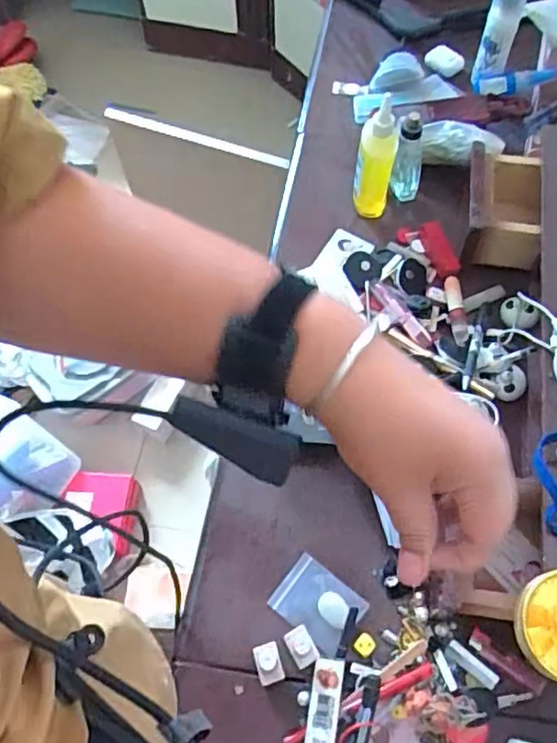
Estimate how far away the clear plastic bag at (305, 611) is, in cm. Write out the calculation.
Endpoints: (293, 565), (360, 620)
True span ≈ 8.4 cm
Span in pixels = √((360 - 293)² + (620 - 565)²) = 87 px
Focal length ≈ 620 px
Distance = focal length × true span / span in pixels = 620 × 8.4 / 87 = 59.9 cm
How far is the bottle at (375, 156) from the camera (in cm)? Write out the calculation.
Endpoints: (386, 93), (366, 218)
True span ≈ 15.6 cm
Span in pixels = √((386 - 366)² + (218 - 93)²) = 127 px
Distance = focal length × true span / span in pixels = 620 × 15.6 / 127 = 76.2 cm
